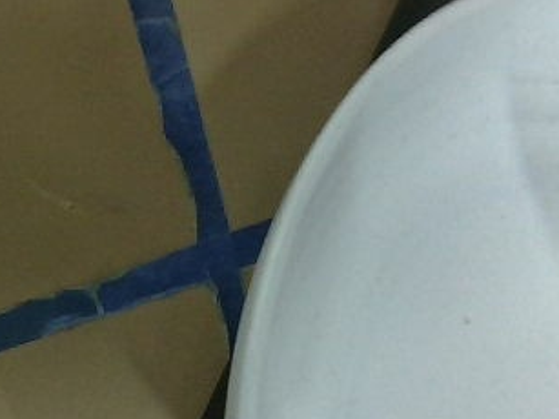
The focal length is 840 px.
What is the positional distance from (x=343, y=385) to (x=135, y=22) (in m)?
0.10

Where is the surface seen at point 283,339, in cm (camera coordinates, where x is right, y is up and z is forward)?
(0.1, -2.6, 16.8)

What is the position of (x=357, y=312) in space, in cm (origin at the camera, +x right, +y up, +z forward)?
(1.7, -2.3, 19.1)

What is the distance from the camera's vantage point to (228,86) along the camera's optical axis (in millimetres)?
204

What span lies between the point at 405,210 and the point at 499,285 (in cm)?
3.4

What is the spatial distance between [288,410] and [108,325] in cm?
5.2

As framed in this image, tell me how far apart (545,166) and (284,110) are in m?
0.06

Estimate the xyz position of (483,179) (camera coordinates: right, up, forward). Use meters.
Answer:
(0.048, 0.007, 0.206)

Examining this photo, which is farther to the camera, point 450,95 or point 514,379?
point 514,379

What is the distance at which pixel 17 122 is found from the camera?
0.19 meters

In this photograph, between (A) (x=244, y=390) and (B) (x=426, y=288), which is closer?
(A) (x=244, y=390)

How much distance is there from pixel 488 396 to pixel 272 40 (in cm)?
9.9

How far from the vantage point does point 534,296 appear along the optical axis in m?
0.21

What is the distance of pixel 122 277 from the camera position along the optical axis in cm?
20.2

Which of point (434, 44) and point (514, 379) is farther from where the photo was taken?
point (514, 379)

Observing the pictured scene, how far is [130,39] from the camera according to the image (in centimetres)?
19.4

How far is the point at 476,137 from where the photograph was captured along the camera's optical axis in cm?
20.0

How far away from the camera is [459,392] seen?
204 millimetres

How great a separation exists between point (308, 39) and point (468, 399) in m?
0.09

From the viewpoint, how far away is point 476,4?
179 mm

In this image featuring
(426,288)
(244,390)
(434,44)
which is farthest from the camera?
(426,288)

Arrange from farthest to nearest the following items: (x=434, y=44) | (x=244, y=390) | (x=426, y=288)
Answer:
(x=426, y=288) > (x=434, y=44) > (x=244, y=390)

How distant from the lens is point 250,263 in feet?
0.70
